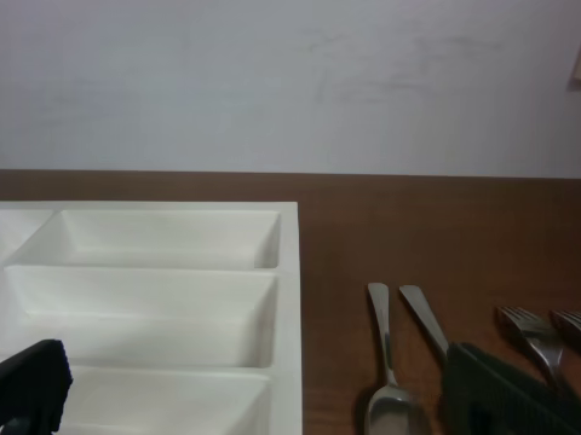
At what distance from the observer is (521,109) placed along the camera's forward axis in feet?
1.870

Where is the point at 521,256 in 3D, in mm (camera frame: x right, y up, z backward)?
(242, -41, -439)

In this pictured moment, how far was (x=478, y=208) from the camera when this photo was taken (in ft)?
1.749

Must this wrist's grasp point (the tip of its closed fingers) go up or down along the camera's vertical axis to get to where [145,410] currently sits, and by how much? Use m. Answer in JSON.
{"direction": "down", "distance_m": 0.089}

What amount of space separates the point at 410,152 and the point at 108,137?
1.551 ft

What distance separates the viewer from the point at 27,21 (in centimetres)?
52.5

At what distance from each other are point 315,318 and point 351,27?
38.7 centimetres

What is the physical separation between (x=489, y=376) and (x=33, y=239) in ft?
1.316

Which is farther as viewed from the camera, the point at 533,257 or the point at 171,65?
the point at 171,65

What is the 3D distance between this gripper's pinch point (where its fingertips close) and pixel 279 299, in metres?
0.195

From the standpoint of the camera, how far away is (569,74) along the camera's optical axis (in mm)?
546

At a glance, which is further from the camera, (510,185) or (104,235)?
(510,185)

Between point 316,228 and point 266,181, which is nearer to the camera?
point 316,228

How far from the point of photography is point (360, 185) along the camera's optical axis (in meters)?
0.588

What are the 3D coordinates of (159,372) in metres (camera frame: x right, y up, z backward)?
(-0.079, -0.094, -0.230)

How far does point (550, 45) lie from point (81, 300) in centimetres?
62.5

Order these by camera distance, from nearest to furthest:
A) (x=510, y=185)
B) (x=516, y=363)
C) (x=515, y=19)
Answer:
(x=516, y=363) < (x=515, y=19) < (x=510, y=185)

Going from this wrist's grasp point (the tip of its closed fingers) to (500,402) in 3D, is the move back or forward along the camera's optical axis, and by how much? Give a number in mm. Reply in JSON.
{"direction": "back", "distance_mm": 17}

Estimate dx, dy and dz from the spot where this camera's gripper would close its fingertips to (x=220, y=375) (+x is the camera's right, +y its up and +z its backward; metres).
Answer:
(-0.032, -0.060, -0.137)

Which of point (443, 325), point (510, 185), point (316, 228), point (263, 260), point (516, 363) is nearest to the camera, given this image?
point (516, 363)

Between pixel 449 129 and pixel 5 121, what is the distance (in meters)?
0.697

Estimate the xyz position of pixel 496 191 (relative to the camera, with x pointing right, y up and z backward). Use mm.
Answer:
(286, 36, -578)

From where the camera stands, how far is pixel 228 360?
0.303m

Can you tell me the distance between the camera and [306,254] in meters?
0.431

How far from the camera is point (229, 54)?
543 mm

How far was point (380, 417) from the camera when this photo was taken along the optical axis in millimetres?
265

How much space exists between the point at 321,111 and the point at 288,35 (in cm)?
11.4
